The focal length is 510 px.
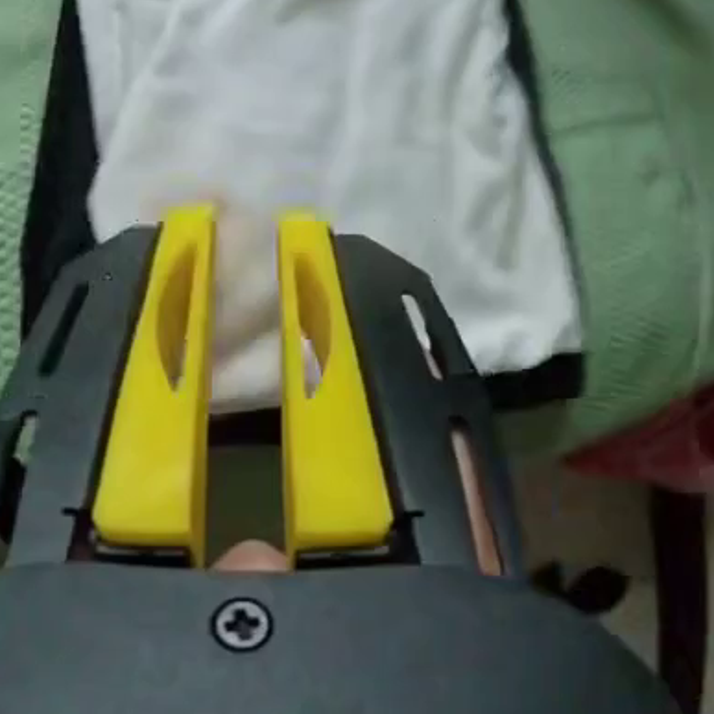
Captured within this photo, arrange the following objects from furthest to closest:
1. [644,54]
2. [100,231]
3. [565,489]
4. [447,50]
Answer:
[565,489]
[644,54]
[447,50]
[100,231]

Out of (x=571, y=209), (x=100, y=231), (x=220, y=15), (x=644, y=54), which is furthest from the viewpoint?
(x=644, y=54)

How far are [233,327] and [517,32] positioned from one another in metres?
0.254

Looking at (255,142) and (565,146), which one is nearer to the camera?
(255,142)

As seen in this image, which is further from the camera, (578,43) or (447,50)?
(578,43)

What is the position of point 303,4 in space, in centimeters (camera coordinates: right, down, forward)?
(-2.1, -16.8, 20.8)

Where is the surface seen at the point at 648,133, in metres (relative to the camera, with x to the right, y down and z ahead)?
(0.236, -0.158, 0.348)

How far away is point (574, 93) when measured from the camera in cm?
32.1

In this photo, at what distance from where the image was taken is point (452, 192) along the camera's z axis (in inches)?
9.68

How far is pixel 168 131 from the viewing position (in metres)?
0.172

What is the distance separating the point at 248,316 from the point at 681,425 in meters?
0.628

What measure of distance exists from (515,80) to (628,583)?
3.188 ft

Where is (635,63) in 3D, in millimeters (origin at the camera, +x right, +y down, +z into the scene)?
(247, -226, 357)

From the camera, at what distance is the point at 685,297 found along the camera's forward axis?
13.76 inches

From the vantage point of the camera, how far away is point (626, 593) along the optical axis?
95.4 centimetres

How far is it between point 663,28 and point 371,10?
0.358 m

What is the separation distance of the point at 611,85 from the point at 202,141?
1.077 feet

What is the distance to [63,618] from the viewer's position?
4.7cm

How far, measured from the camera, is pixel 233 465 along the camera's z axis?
218 mm

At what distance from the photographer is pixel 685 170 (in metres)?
0.362

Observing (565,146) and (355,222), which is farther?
(565,146)

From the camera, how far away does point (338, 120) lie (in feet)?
0.701

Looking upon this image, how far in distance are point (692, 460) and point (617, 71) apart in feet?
1.637
